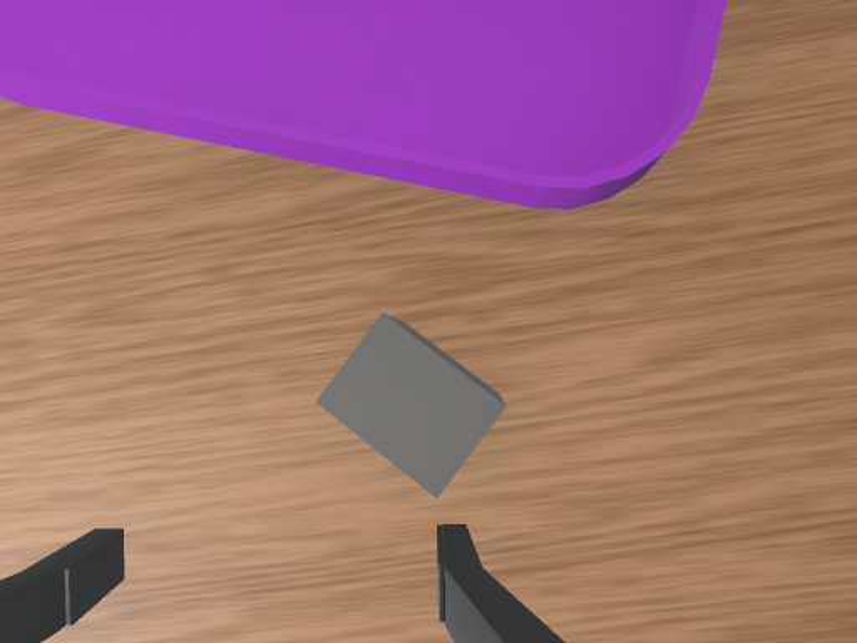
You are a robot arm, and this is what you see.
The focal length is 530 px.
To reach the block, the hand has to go right.
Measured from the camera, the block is 12.8 centimetres away.
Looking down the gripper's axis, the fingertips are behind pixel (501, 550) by 3.3 centimetres.
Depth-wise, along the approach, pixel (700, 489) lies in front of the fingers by 3.0 centimetres.
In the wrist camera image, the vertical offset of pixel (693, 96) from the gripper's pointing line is 11.9 centimetres up.
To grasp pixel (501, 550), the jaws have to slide right.
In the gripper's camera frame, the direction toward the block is up.
